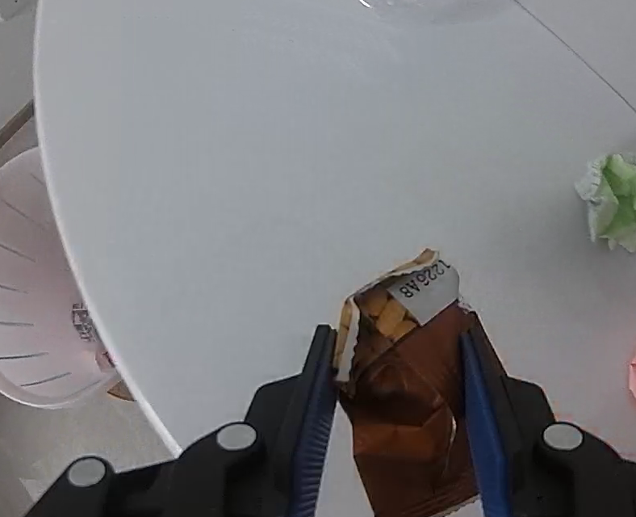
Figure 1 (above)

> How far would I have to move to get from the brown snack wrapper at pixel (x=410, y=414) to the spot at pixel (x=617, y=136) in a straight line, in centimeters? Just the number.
16
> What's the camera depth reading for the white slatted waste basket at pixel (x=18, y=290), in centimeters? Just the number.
50
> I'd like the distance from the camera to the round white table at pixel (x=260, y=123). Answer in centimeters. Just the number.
19
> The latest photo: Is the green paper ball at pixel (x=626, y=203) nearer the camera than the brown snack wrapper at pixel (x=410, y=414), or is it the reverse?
brown snack wrapper
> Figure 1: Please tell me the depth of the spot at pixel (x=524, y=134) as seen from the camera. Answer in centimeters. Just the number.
18
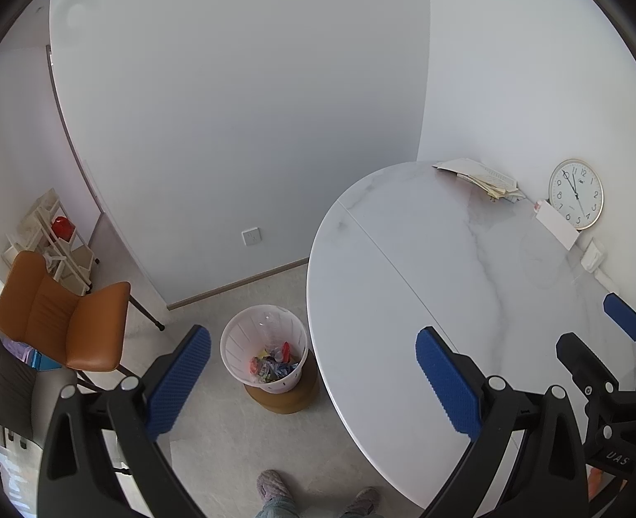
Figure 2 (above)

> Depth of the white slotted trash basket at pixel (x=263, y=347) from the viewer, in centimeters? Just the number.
83
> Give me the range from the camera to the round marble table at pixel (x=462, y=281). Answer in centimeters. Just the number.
50
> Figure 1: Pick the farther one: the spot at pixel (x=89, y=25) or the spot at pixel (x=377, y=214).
spot at pixel (x=89, y=25)
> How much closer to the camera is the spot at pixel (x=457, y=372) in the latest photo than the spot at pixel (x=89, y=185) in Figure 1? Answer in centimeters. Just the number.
11
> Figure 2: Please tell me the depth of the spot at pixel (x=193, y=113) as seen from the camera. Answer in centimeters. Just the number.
74
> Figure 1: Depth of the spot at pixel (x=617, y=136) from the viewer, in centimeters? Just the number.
18
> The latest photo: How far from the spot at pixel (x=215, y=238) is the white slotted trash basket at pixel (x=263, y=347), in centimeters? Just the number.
62
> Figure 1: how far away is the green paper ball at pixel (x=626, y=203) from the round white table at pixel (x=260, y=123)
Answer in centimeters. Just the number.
14
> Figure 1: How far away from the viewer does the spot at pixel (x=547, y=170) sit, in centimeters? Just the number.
18
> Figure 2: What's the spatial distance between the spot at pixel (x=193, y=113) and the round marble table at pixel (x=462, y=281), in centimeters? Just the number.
99
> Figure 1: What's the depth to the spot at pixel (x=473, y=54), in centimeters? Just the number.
19
